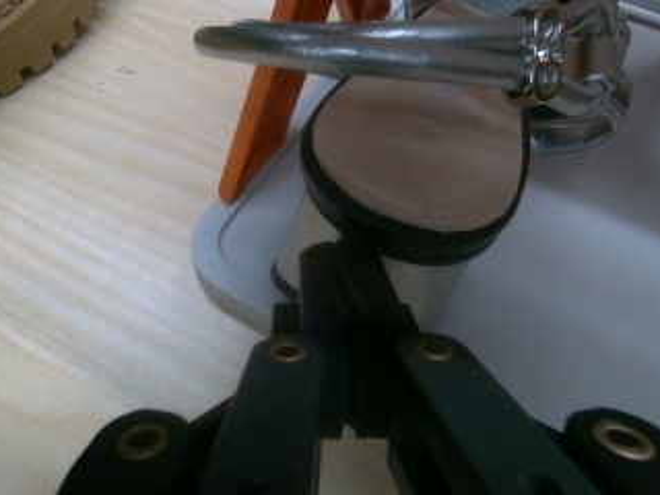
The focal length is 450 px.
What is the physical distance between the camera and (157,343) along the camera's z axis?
14.4 cm

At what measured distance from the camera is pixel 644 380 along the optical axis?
5.80 inches

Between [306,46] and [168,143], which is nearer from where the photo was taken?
[306,46]

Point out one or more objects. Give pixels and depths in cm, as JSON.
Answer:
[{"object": "silver strap sandal", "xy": [419, 155], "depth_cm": 10.3}]

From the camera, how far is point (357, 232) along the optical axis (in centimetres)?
9.5

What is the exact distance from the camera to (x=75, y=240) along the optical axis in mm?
159

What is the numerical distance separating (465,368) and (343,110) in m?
0.072

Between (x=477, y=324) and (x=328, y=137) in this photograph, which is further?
(x=477, y=324)

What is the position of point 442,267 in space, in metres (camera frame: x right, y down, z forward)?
(0.024, 0.004, 0.100)

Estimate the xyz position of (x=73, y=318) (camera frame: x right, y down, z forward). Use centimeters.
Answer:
(-8.7, 2.4, 14.4)

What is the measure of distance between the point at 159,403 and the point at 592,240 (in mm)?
163

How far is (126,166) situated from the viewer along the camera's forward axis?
17.9 cm

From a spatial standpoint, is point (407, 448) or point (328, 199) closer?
point (407, 448)

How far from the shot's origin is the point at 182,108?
19.9 centimetres

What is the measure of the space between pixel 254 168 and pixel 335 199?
0.079 meters

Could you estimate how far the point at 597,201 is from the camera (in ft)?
0.606

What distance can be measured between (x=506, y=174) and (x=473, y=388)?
53 mm

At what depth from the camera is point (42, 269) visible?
152 mm
